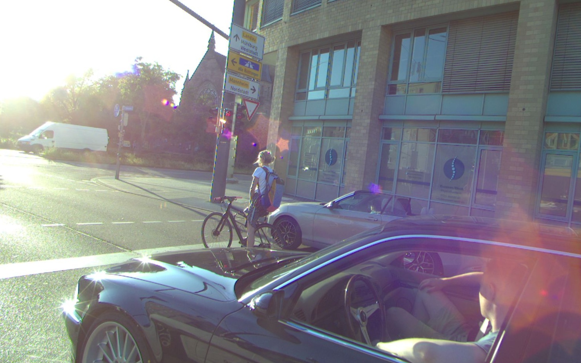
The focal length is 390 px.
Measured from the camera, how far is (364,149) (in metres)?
14.3

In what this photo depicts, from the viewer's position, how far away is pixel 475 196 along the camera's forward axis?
12.1 m

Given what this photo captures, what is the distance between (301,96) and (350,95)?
3.92m

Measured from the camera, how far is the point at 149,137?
7634cm

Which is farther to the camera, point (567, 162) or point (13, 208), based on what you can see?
point (567, 162)

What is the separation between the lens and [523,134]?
34.7 feet

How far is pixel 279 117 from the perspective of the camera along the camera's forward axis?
1844cm

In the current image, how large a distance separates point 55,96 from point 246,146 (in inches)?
1804

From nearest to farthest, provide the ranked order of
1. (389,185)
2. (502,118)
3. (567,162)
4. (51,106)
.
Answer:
(567,162), (502,118), (389,185), (51,106)

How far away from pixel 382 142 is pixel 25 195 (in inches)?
447

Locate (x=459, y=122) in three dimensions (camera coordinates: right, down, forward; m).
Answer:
(5.63, -1.88, 12.53)

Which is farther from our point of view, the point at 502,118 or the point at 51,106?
the point at 51,106

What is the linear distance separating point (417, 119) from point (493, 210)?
12.5ft

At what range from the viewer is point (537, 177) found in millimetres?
10828

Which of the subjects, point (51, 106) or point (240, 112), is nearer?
point (240, 112)

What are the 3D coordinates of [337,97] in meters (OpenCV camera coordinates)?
(2.43, -4.17, 19.63)

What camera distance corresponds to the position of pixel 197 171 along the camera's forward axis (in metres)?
36.1

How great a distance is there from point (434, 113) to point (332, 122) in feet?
15.3

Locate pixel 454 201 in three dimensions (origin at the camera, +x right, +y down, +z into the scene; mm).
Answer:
(5465, 644, 12537)

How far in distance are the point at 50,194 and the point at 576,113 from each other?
14955mm

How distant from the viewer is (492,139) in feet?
47.0

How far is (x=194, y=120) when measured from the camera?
54930mm

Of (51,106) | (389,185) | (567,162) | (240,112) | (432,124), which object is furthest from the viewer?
(51,106)
